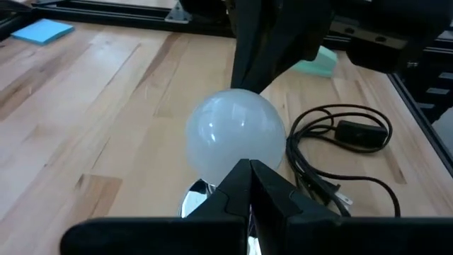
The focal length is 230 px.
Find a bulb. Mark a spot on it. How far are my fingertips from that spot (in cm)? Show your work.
Where the fingertips would meet: at (249, 169), depth ~ 11.0 cm
Bulb: at (235, 128), depth ~ 11.6 cm
Forward = object depth - fingertip depth = 11.6 - 11.0 = 0.6 cm
Right of the fingertips ~ -0.7 cm
Down from the fingertips ~ -2.0 cm
Straight-line distance = sqrt(forward**2 + right**2 + down**2) = sqrt(0.6**2 + (-0.7)**2 + (-2.0)**2) = 2.2 cm
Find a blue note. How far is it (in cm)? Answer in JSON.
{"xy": [46, 30], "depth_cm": 44.2}
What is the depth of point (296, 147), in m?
0.281
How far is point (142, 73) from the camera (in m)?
0.378
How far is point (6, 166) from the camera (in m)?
0.248
